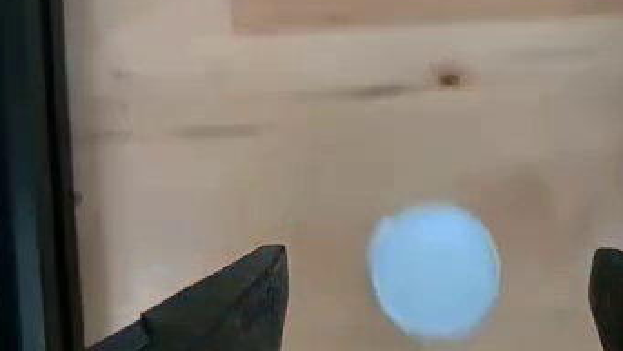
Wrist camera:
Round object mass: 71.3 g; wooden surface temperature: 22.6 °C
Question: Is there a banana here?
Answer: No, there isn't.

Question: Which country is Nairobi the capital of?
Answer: Nairobi is the capital of Kenya.

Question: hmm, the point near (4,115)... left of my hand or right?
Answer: Left

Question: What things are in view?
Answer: A pale-blue round object, a light wooden surface, two dark gripper fingers and a dark edge on the left are in view.

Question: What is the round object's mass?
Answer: The round object's mass is 71.3 g.

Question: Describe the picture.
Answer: A blurry view from above shows a pale-blue round object on a light wooden surface, between two dark gripper fingers.

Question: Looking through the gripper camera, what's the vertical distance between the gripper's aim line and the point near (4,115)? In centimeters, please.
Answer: 1.7 cm up

